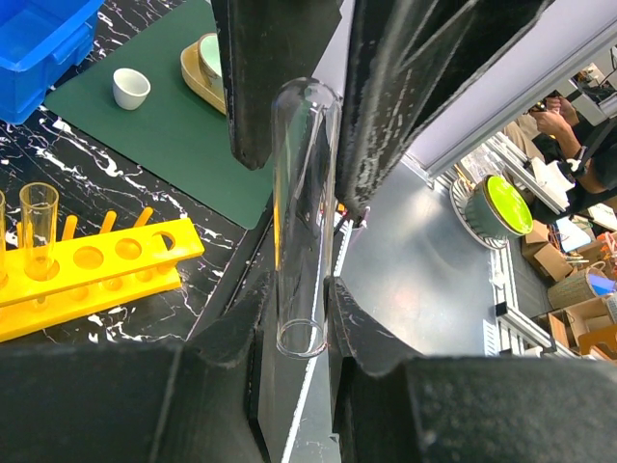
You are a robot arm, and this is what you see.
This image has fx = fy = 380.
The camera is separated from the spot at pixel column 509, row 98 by seven hundred seventy-three millimetres.
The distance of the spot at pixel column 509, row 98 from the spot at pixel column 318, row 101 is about eight hundred seventeen millimetres.
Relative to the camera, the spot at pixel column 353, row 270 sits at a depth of six hundred millimetres.
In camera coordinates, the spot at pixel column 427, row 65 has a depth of ninety-five millimetres.
